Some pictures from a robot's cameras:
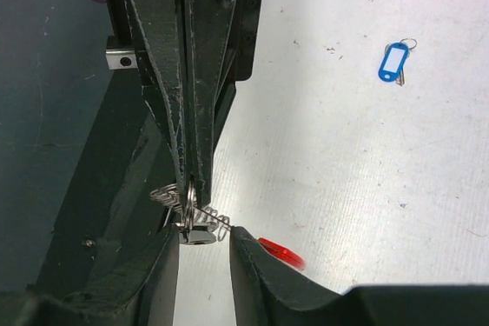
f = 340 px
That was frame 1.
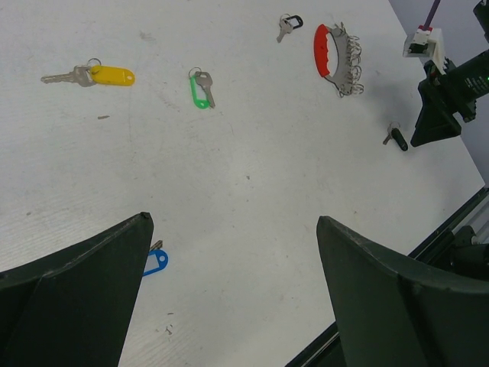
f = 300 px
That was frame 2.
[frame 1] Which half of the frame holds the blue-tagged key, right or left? Right.
